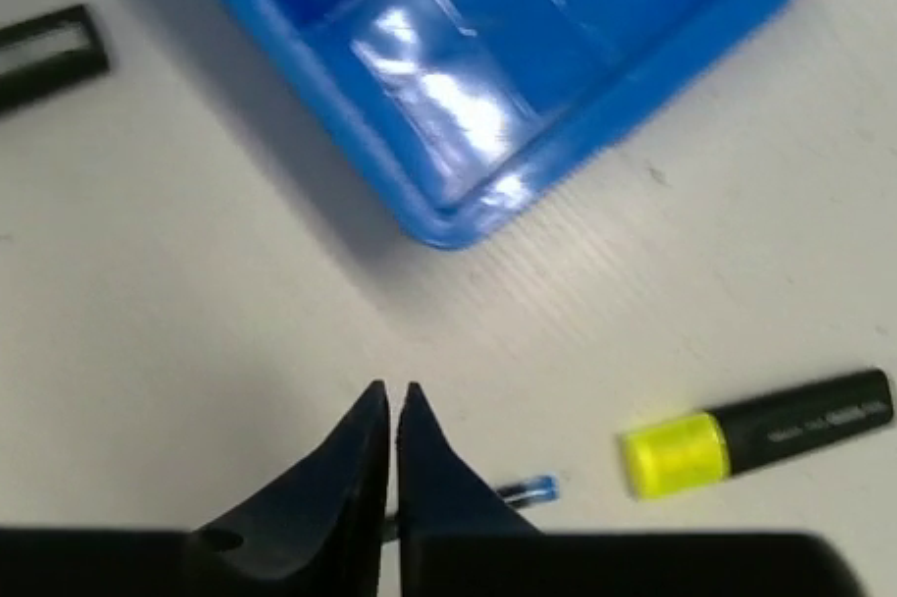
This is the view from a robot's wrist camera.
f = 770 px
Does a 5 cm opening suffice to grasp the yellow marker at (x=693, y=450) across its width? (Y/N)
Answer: Y.
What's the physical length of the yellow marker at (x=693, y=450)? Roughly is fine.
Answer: Estimated 11 cm.
